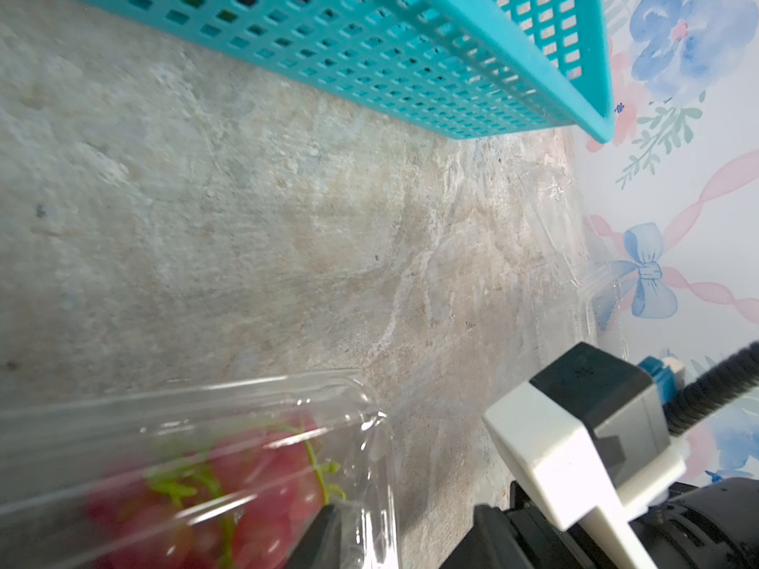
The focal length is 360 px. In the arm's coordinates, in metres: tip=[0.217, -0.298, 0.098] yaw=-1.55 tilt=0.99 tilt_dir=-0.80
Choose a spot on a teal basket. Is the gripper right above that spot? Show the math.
Teal basket: pixel (474, 63)
Where the gripper would land: (255, 463)
Offset right in the picture: about 0.043 m
Offset up in the picture: about 0.155 m
Picture right, in the arm's axes = (cos(yaw), sin(yaw)) = (cos(-1.55), sin(-1.55)) = (0.021, -1.000)
Picture up, in the arm's axes = (-sin(yaw), cos(yaw)) = (1.000, 0.021)
Move = offset right * picture right + offset up * picture up = 0.043 * (0.021, -1.000) + 0.155 * (1.000, 0.021) = (0.156, -0.040) m
New position = tip + move = (0.217, -0.298) + (0.156, -0.040) = (0.373, -0.338) m
Distance to move = sqrt(0.156^2 + (-0.040)^2) = 0.161 m
Lined up (within 0.02 m)? 0.161 >= 0.02, so no
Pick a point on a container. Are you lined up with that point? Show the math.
Container: pixel (12, 506)
Where the gripper would land: (255, 463)
Offset right in the picture: about -0.070 m
Offset up in the picture: about 0.003 m
Picture right, in the arm's axes = (cos(yaw), sin(yaw)) = (cos(-1.55), sin(-1.55)) = (0.021, -1.000)
Picture up, in the arm's axes = (-sin(yaw), cos(yaw)) = (1.000, 0.021)
Move = offset right * picture right + offset up * picture up = -0.070 * (0.021, -1.000) + 0.003 * (1.000, 0.021) = (0.002, 0.070) m
New position = tip + move = (0.217, -0.298) + (0.002, 0.070) = (0.219, -0.228) m
Distance to move = sqrt(0.002^2 + 0.070^2) = 0.070 m
Lined up (within 0.02 m)? 0.070 >= 0.02, so no
